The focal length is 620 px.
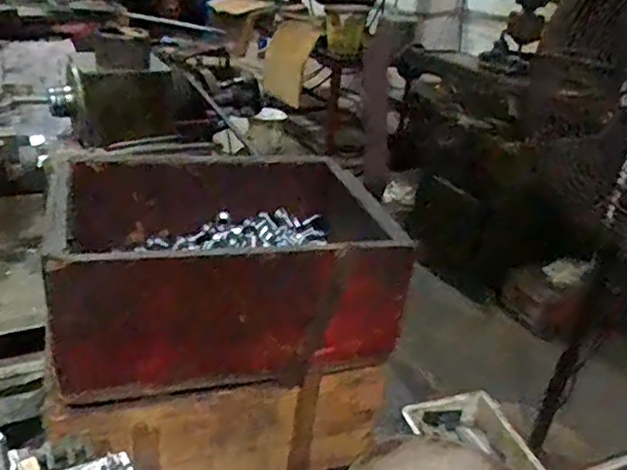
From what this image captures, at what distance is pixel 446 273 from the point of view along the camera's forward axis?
2.639 metres

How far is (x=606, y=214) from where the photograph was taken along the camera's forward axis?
1749 millimetres

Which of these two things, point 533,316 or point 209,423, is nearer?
point 209,423

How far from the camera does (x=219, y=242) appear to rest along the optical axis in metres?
0.728

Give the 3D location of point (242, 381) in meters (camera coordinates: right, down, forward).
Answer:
(-0.074, 0.154, 0.652)

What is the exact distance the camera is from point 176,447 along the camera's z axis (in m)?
0.658

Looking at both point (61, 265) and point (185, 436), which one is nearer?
point (61, 265)

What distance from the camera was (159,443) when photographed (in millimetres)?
645

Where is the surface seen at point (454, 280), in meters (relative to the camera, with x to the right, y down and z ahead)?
(0.580, 0.189, 2.572)

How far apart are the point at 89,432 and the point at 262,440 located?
0.679ft

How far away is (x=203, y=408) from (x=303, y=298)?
0.160 meters

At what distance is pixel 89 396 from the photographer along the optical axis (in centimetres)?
58.9

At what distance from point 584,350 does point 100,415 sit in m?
2.126

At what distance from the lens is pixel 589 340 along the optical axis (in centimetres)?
224.3

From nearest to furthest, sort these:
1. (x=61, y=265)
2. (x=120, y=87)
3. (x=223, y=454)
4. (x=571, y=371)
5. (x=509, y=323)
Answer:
(x=61, y=265) < (x=223, y=454) < (x=120, y=87) < (x=571, y=371) < (x=509, y=323)

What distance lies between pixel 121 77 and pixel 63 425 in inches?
37.30

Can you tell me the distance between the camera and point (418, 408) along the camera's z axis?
0.807 m

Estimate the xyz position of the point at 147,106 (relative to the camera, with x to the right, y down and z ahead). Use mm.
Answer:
(-368, -286, 1380)

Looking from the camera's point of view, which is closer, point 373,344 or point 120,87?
point 373,344

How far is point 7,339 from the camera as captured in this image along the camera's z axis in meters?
0.909

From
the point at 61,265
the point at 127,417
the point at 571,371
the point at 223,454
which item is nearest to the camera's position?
the point at 61,265

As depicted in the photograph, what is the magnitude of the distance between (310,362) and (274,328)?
65mm

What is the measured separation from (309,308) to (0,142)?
763 millimetres
